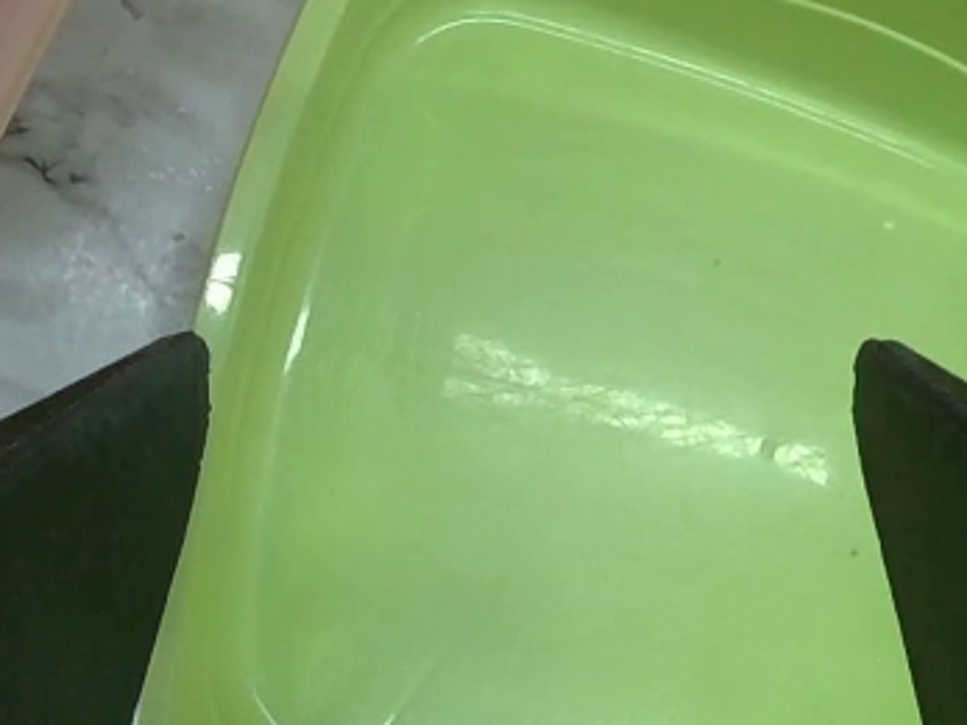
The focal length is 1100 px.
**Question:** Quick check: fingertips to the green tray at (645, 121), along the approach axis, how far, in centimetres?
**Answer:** 16.5 centimetres

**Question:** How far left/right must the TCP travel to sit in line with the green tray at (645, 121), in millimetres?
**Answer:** Right 28 millimetres

